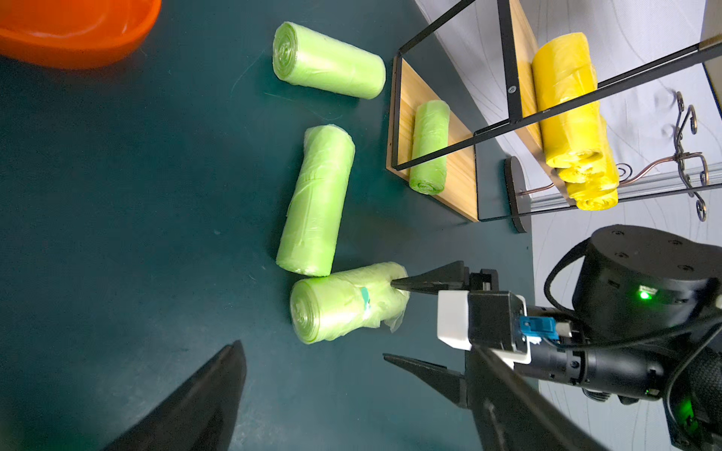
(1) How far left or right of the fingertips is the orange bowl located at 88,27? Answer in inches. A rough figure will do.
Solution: I'd say 7 in left.
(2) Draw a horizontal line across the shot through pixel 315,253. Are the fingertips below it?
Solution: Yep.
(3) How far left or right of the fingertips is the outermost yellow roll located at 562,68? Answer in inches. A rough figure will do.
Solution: I'd say 9 in right.
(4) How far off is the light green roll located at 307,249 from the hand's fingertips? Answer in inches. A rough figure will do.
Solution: Approximately 5 in.
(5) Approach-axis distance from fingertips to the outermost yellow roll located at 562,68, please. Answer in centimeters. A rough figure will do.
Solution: 25 cm from the fingertips.
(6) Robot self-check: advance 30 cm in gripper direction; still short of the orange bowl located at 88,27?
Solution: Nope
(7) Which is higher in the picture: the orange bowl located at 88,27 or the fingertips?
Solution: In the picture, the orange bowl located at 88,27 appears higher than the fingertips.
